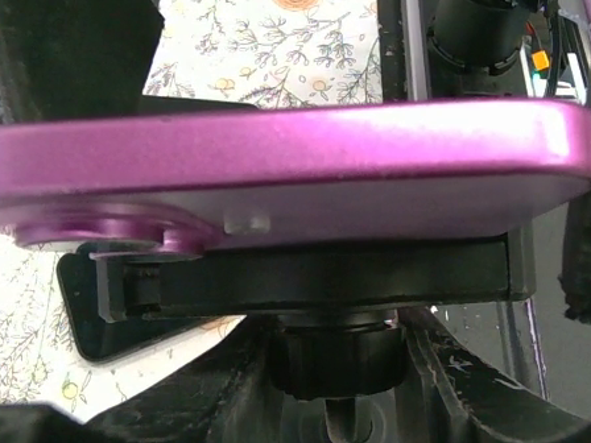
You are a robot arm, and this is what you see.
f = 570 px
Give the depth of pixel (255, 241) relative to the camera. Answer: 0.084m
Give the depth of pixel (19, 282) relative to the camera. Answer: 0.346m
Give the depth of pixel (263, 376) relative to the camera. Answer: 0.091m
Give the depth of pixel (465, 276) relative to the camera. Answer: 0.092m
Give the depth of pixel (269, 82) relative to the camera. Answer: 0.414m
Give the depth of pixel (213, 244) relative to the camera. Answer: 0.080m
